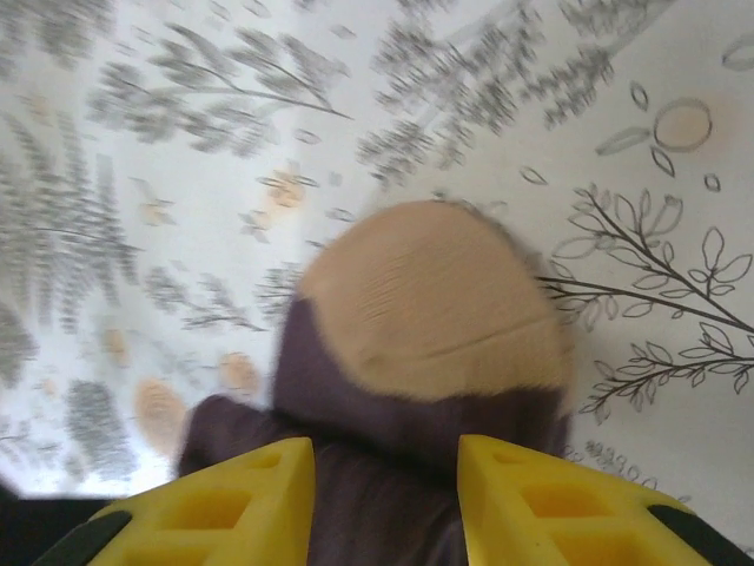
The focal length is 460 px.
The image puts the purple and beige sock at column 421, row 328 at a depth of 4.4 inches.
